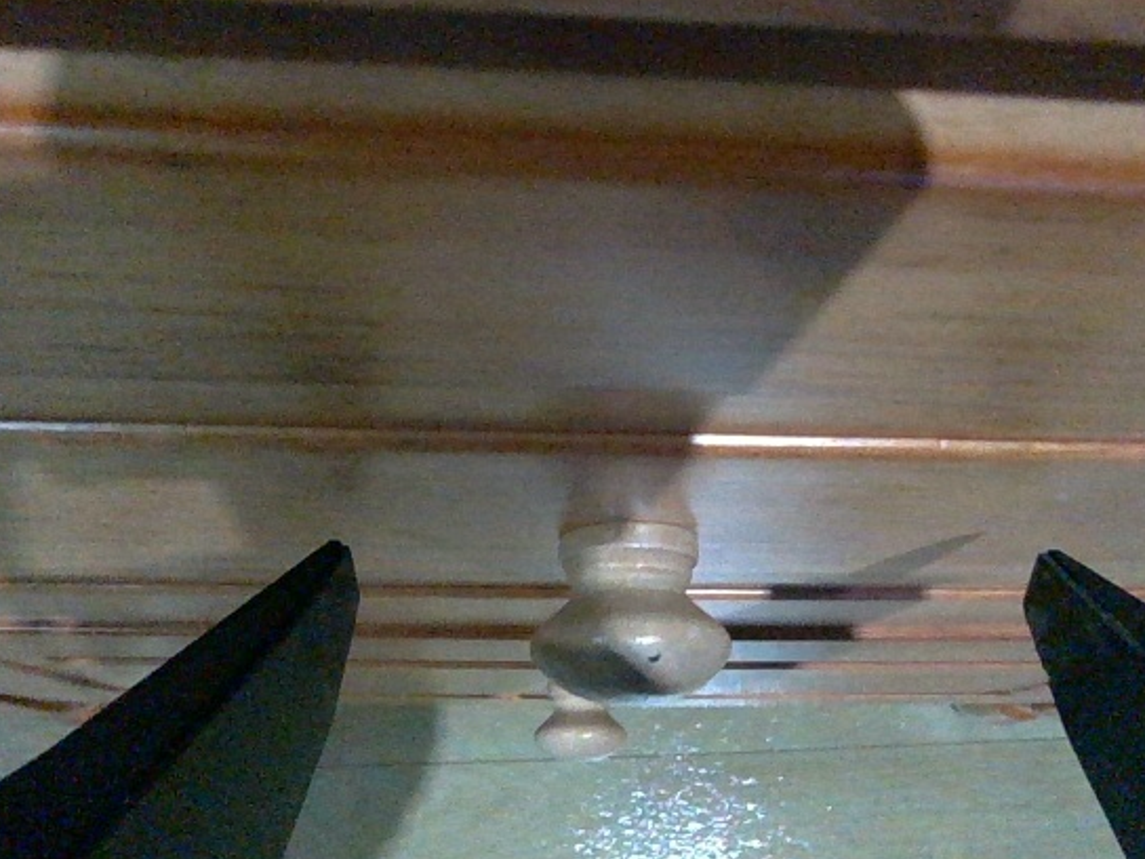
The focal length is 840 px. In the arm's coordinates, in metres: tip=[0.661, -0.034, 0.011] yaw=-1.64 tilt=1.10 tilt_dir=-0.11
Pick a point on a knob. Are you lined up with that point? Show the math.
Knob: pixel (632, 617)
Going straight down, the gripper lands at: (687, 580)
Error right in the picture ≈ -0.008 m
Error up in the picture ≈ -0.007 m
Picture right, in the arm's axes = (cos(yaw), sin(yaw)) = (cos(-1.64), sin(-1.64)) = (-0.069, -0.998)
Picture up, in the arm's axes = (-sin(yaw), cos(yaw)) = (0.998, -0.069)
Move = error right * picture right + error up * picture up = -0.008 * (-0.069, -0.998) + (-0.007) * (0.998, -0.069) = (-0.006, 0.008) m
Goal = tip + move = (0.661, -0.034) + (-0.006, 0.008) = (0.655, -0.026) m
Length of the move = sqrt((-0.006)^2 + 0.008^2) = 0.010 m
Lined up (within 0.02 m)? 0.010 < 0.02, so yes
